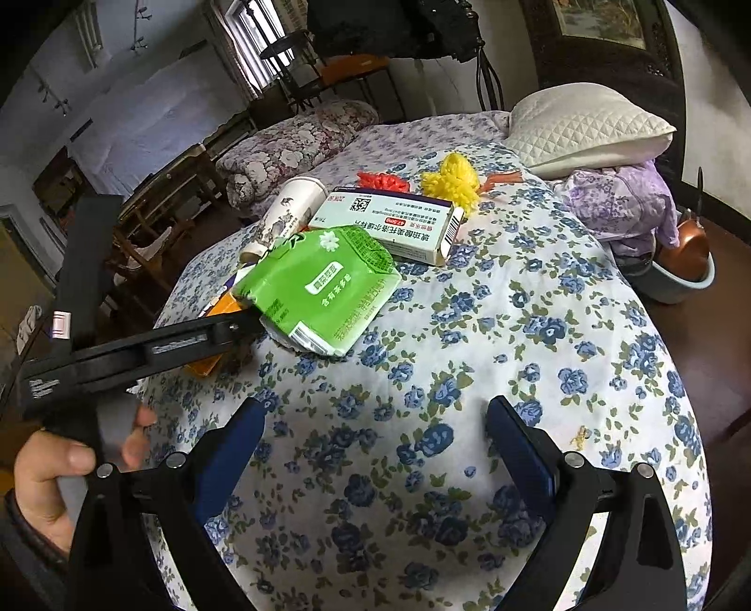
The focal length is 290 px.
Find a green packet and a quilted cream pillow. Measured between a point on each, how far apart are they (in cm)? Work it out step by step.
Green packet: pixel (322, 285), depth: about 15.3 cm
Quilted cream pillow: pixel (564, 128), depth: about 32.5 cm
Offset across the image: about 45.3 cm
Depth offset = 32.5 - 15.3 = 17.2 cm
Distance = sqrt(offset across the image^2 + depth offset^2) = sqrt(45.3^2 + 17.2^2) = 48.5 cm
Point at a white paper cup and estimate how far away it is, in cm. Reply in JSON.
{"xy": [301, 196], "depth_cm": 22.4}
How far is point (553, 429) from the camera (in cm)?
10.0
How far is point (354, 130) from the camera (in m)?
1.205
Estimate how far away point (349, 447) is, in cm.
13.0
